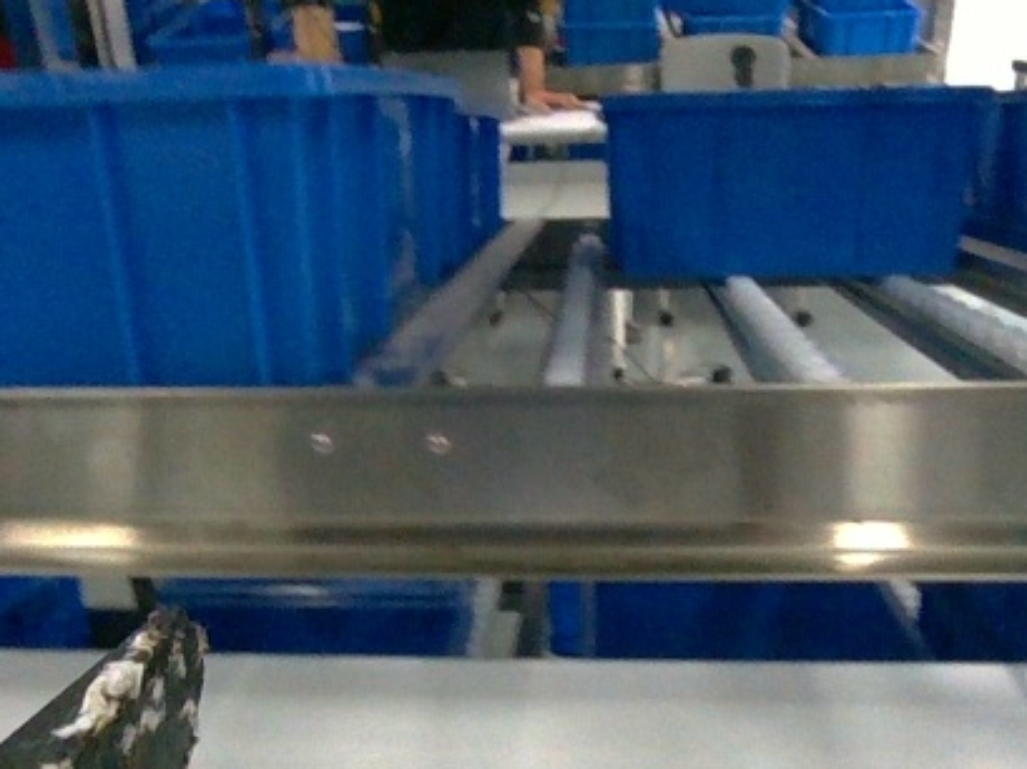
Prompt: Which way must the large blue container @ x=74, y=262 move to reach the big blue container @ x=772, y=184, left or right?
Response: right

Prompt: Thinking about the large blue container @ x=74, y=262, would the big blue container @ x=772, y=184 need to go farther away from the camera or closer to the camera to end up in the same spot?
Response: closer

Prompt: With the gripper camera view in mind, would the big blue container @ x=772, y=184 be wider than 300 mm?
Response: No

